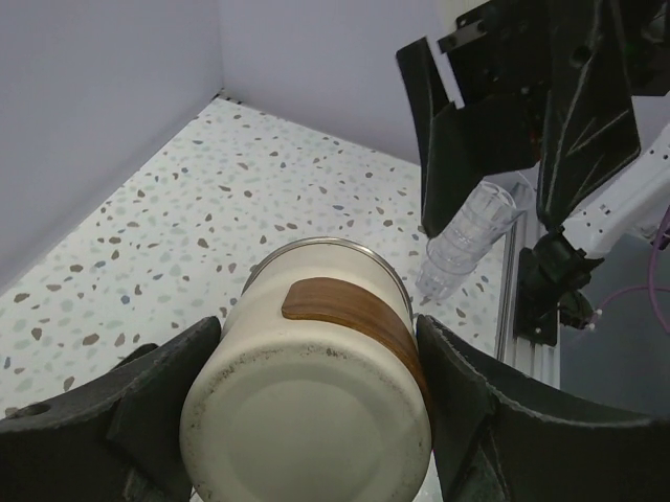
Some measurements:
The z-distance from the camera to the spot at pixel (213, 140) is 33.5 in.
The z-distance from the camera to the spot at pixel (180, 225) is 27.6 in.
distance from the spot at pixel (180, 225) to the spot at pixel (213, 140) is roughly 9.5 in
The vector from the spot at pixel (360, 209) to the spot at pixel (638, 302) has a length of 21.3 in.
